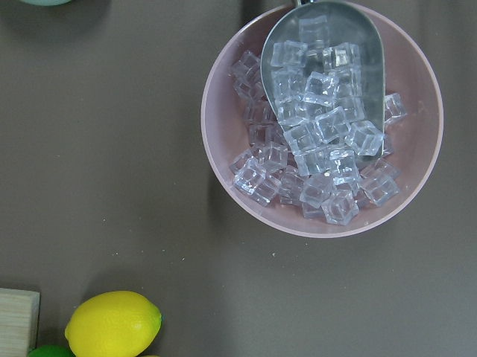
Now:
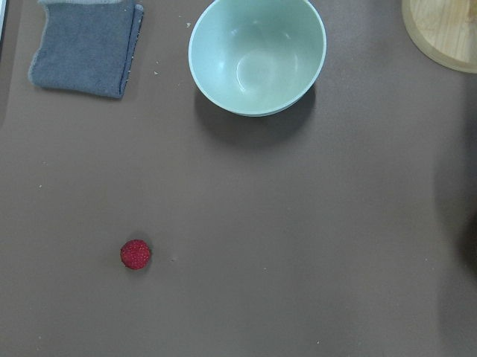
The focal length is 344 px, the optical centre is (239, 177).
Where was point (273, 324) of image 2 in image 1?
[64, 205]
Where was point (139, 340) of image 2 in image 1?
out of view
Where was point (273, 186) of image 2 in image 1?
[69, 79]
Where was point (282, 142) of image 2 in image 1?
[78, 37]
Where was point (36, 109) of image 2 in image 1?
out of view
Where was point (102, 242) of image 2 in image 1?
out of view
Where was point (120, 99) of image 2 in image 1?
out of view
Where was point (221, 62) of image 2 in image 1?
out of view
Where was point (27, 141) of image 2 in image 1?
out of view
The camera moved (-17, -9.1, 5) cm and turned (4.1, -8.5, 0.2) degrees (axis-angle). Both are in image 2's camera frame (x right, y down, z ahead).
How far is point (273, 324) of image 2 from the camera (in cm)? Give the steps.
Same point in image 1: (64, 205)
Lens distortion: small
Corrected for the turn = (64, 205) rotated by (-4.1, 8.5, -0.2) degrees = (123, 228)
Parallax in x = 123 - 273 = -150 px
Pixels from centre = 123 - 239 = -116 px
Depth = (focal length * move right - pixels from centre * move ahead) / parallax = (344 * (-17) - (-116) * 5) / (-150) = (-5848 - (-580)) / (-150) = -5268 / (-150) = 35.1 cm
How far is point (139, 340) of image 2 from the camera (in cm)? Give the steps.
Same point in image 1: out of view, so can't triangulate
Estimated depth ~ 37.5 cm
